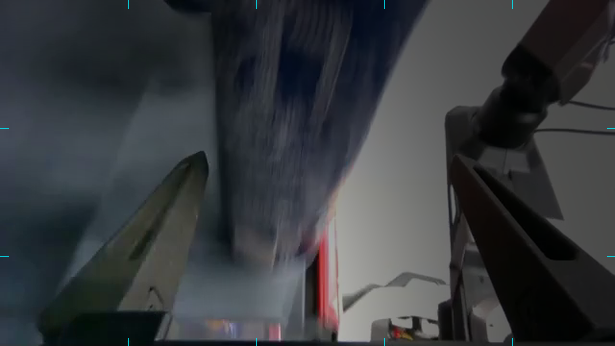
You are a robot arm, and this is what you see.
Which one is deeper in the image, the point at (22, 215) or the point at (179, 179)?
the point at (22, 215)

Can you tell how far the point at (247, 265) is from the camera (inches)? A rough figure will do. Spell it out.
eight inches

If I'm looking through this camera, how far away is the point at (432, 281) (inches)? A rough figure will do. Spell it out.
forty inches

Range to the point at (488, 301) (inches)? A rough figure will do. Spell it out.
fifteen inches

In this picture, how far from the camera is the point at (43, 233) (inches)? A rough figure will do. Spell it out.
seven inches

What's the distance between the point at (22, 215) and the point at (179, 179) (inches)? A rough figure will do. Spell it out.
six inches

